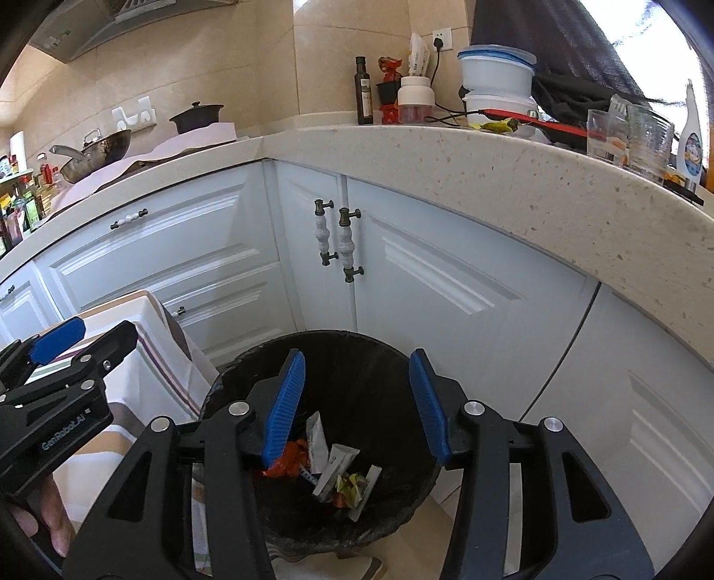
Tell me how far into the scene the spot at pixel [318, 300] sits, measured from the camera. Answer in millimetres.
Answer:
Approximately 692 mm
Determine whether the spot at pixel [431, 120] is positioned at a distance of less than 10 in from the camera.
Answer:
No
